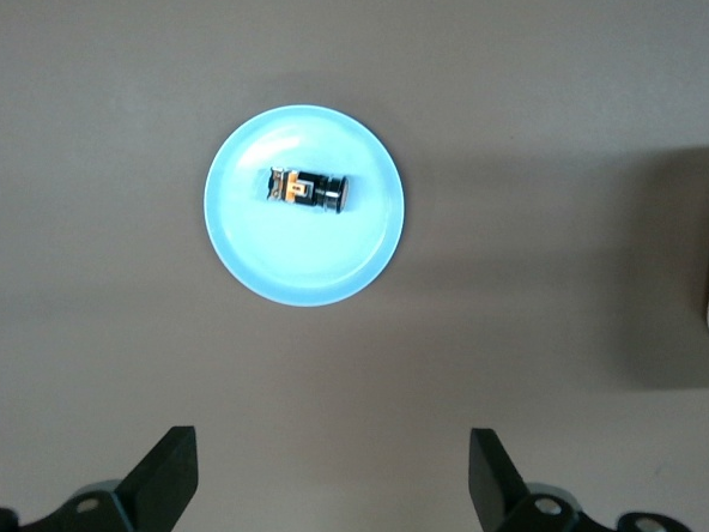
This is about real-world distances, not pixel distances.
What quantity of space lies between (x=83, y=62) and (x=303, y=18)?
201 millimetres

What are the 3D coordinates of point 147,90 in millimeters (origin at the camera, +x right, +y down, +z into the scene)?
(-187, -159, 425)

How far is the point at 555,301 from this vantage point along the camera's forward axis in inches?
18.58

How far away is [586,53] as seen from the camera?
1.366 feet

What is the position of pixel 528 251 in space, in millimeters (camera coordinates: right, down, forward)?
(174, -15, 460)

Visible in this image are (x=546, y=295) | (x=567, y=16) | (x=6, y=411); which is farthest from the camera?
(x=6, y=411)

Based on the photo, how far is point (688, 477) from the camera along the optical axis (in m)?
0.52

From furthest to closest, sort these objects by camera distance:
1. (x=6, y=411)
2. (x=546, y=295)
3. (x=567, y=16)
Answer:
(x=6, y=411) > (x=546, y=295) > (x=567, y=16)

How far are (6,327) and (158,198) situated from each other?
0.711ft

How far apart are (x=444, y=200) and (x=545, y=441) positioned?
0.973 feet

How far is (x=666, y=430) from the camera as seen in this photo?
508mm

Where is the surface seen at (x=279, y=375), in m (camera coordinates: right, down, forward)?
(-0.079, 0.117, 0.492)

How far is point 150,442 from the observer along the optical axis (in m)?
0.51

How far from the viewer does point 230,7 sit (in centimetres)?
40.9

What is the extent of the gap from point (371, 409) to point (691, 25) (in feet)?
1.55

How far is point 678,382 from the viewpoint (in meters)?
0.49

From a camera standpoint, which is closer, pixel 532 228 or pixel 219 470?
pixel 532 228

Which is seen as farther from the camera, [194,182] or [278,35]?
[194,182]

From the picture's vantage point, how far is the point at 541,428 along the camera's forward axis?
50.7 centimetres

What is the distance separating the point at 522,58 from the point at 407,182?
15.0cm

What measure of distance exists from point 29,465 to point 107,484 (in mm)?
87

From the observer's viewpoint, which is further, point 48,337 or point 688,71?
point 48,337

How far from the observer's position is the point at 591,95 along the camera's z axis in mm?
425
